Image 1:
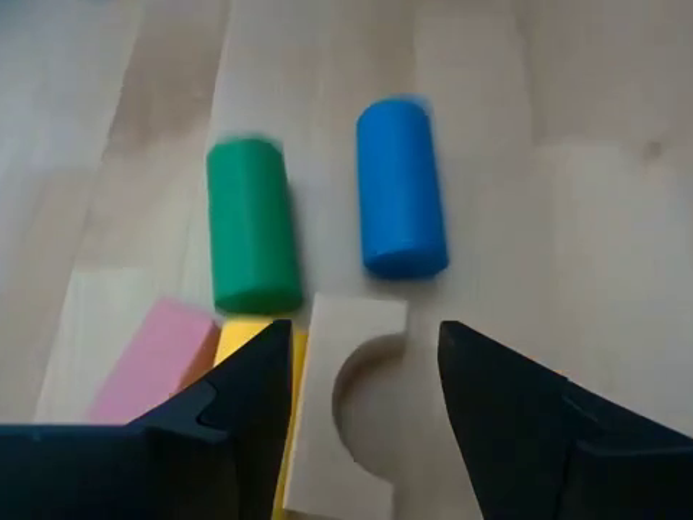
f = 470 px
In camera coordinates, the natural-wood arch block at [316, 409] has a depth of 5 in.
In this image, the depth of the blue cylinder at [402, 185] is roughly 6 in.
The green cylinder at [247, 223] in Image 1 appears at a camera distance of 6 in.
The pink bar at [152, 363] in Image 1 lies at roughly 6 in from the camera.
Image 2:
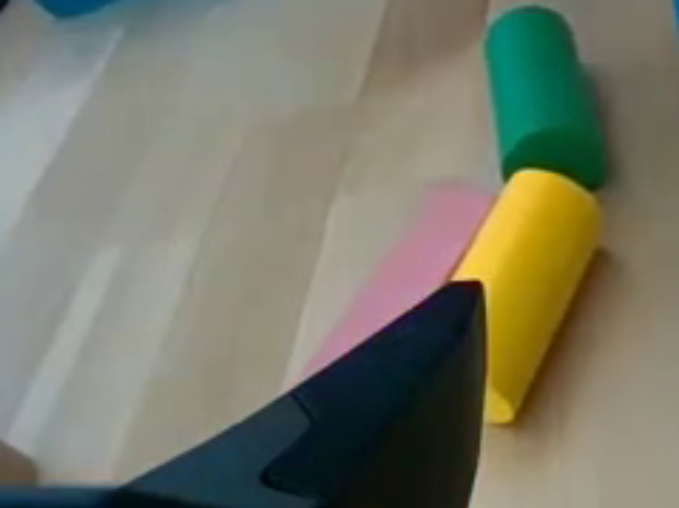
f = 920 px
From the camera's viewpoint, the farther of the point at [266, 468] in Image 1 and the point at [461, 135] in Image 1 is the point at [461, 135] in Image 1.
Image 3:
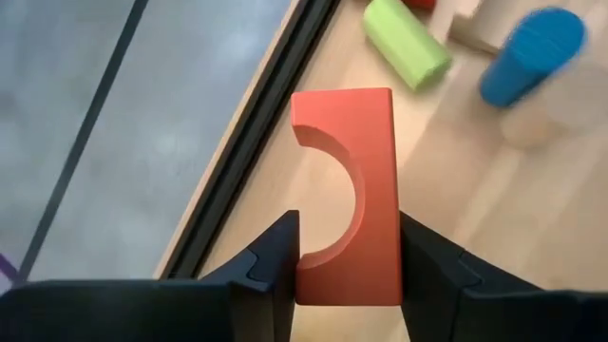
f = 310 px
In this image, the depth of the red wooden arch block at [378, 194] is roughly 3 in.
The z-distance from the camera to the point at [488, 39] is 8 in.
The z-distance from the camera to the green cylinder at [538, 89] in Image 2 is 10 in.
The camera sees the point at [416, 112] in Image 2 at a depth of 13 in.
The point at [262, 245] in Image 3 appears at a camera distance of 3 in.
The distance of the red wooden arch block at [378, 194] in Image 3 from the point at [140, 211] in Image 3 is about 55 in.
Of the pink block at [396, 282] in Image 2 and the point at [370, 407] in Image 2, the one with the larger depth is the pink block at [396, 282] in Image 2.
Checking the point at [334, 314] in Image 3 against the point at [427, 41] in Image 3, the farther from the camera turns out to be the point at [334, 314] in Image 3.
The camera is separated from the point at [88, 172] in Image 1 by 8 in.
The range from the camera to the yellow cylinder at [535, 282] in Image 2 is 9 in.
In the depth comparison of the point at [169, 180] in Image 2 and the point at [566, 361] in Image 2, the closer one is the point at [566, 361] in Image 2.
